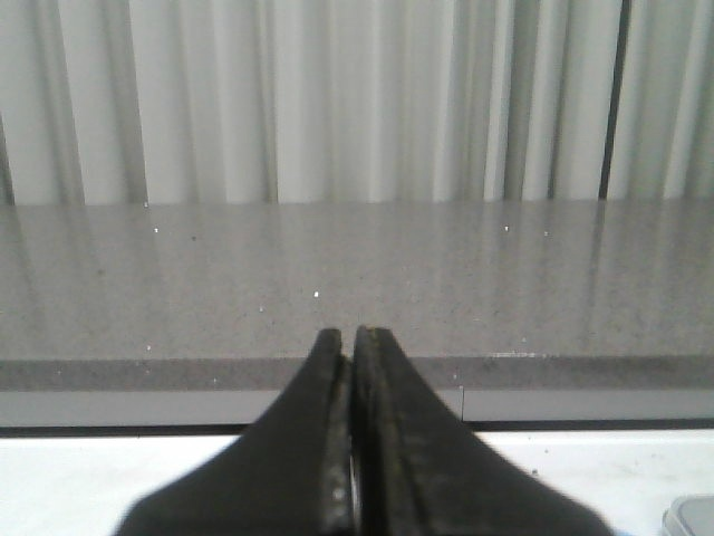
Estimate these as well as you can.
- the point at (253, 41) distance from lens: 1103 mm
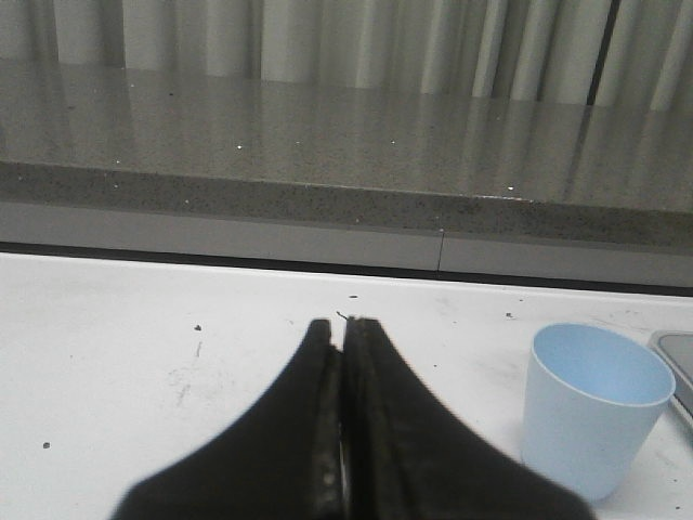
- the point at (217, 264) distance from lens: 552 mm
